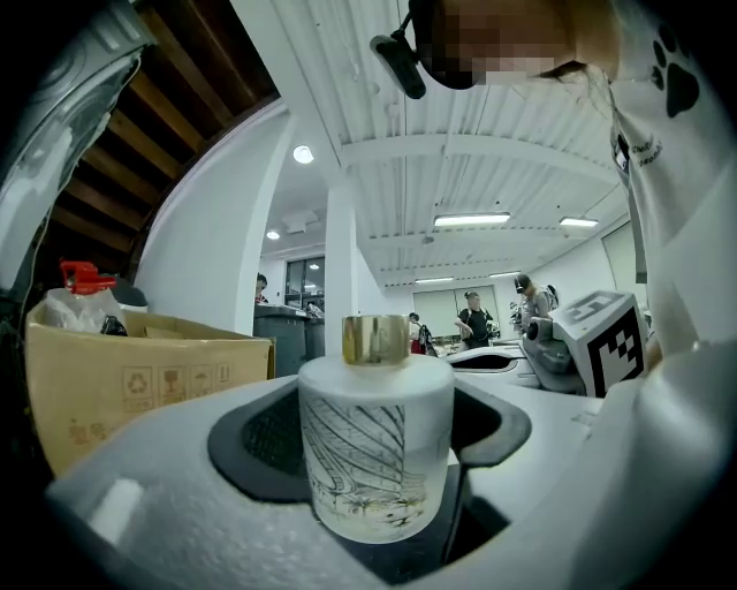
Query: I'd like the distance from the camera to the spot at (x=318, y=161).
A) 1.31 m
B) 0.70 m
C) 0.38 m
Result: A) 1.31 m
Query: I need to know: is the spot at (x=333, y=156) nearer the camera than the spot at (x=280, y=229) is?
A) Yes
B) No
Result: A) Yes
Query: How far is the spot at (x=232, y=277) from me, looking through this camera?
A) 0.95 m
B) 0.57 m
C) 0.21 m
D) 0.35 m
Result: B) 0.57 m
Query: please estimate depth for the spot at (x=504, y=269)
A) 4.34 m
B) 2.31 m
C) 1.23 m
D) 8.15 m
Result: A) 4.34 m
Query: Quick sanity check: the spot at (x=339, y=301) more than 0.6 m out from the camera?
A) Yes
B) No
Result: A) Yes
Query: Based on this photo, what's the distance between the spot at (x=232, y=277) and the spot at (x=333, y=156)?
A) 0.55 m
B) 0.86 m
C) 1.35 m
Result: C) 1.35 m
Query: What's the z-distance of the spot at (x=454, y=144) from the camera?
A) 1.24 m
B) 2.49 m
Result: A) 1.24 m
